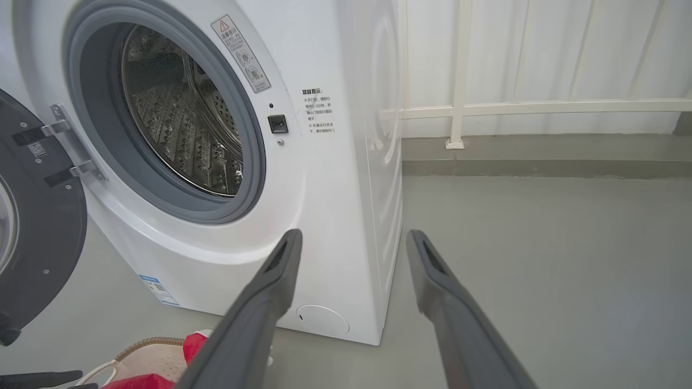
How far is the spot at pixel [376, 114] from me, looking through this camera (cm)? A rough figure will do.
Approximately 35 cm.
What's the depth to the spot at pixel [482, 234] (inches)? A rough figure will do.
Approximately 28 in.
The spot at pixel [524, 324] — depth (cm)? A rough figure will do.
Approximately 48 cm.
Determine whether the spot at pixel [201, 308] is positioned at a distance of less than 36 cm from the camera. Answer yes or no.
No.
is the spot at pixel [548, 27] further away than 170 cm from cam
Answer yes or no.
No.
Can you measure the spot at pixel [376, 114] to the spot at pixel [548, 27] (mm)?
Approximately 887 mm.
